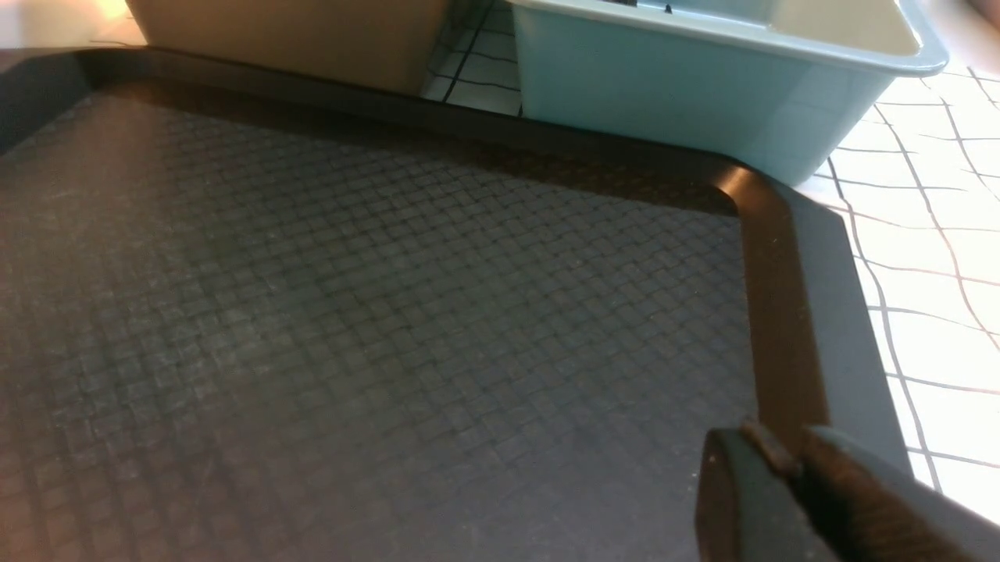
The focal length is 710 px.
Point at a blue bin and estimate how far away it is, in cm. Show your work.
Location: (748, 79)
Edge pixels: (522, 92), (881, 92)
Size in the image = 881 - 522 = 359 px
Actual size ≈ 16.7 cm
Distance = focal length × actual size / size in the image = 710 × 16.7 / 359 = 33.0 cm
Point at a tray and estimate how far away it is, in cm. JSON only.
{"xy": [397, 318], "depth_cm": 27.1}
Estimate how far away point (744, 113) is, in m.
0.343
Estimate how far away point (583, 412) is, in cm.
24.8
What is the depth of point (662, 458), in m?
0.237
